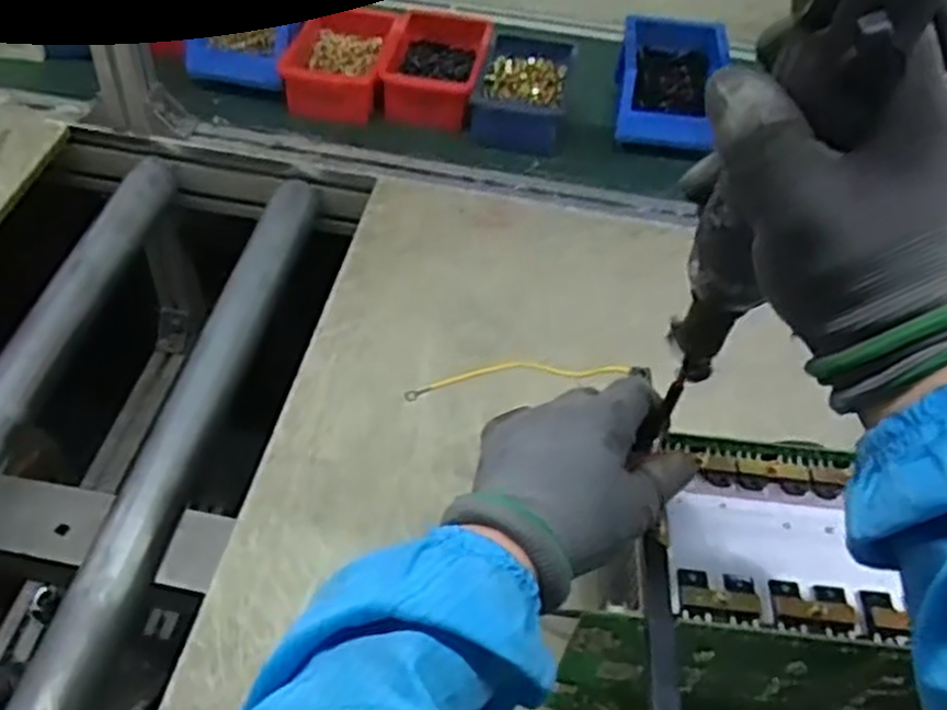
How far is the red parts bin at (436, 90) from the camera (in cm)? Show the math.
Opposite edges: (444, 12), (420, 127)
Actual size ≈ 12.7 cm
Size in the image = √((444 - 420)² + (127 - 12)²) = 117 px
Focal length ≈ 830 px
Depth = focal length × actual size / size in the image = 830 × 12.7 / 117 = 90.1 cm
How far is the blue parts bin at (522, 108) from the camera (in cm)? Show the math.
Opposite edges: (529, 38), (509, 151)
Actual size ≈ 12.1 cm
Size in the image = √((529 - 509)² + (151 - 38)²) = 115 px
Depth = focal length × actual size / size in the image = 830 × 12.1 / 115 = 87.3 cm
